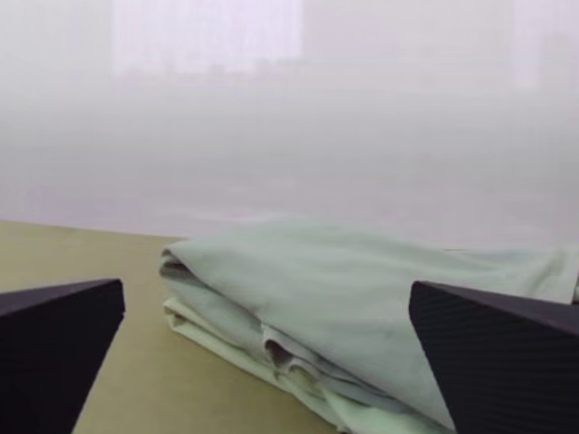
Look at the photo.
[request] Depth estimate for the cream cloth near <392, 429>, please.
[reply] About 0.225 m.
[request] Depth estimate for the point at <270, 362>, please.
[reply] About 0.303 m.
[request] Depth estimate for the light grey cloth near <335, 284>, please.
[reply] About 0.287 m.
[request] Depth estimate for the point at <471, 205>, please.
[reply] About 0.660 m.
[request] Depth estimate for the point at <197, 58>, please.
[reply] About 0.632 m.
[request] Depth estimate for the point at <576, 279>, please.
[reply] About 0.222 m.
